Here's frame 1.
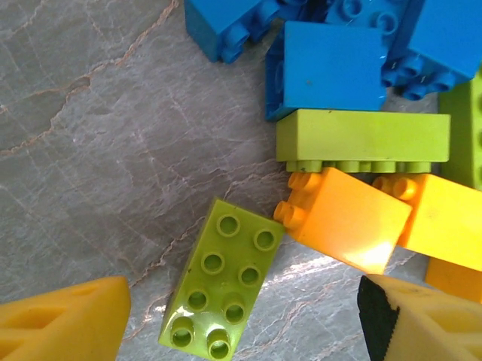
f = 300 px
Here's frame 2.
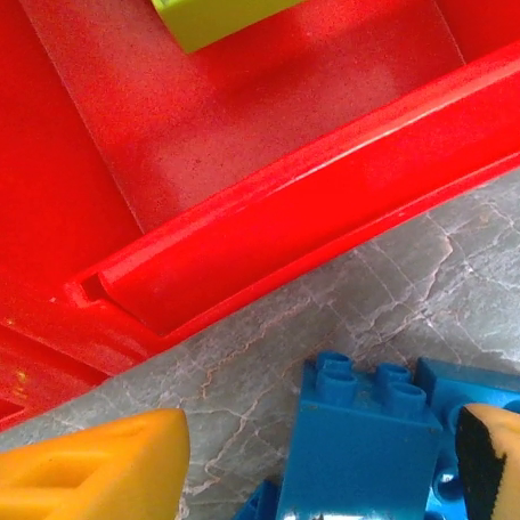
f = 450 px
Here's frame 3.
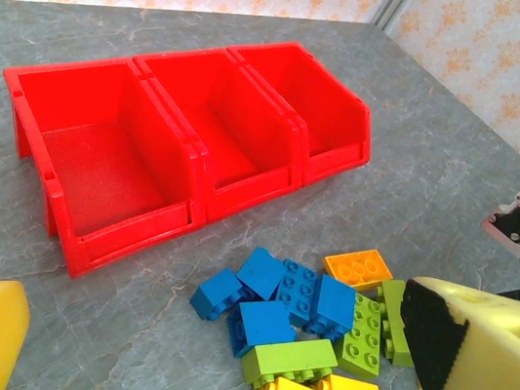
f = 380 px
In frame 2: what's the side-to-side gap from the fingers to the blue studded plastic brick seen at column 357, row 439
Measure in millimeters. 8 mm to the right.
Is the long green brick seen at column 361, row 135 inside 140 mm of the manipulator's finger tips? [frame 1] Yes.
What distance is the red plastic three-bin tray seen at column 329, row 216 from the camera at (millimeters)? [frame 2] 84 mm.
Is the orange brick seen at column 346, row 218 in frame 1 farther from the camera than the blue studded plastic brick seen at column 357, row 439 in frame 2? Yes.
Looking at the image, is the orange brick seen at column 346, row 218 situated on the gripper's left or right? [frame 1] Right.
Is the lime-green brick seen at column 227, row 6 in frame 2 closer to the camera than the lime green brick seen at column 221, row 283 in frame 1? Yes.
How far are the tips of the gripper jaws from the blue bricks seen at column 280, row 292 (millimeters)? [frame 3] 253 mm.
